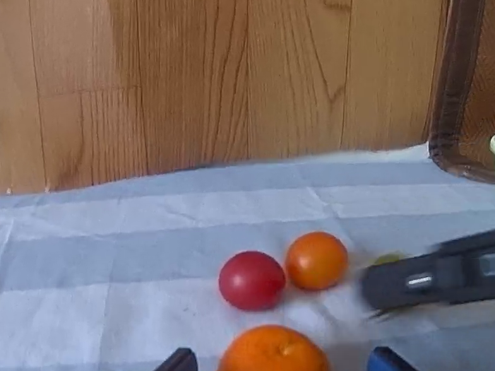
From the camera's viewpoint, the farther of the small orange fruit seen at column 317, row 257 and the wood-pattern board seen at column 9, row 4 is the wood-pattern board.
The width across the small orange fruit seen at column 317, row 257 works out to 3.1 centimeters.
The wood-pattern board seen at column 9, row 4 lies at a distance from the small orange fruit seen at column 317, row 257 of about 30.9 centimeters.
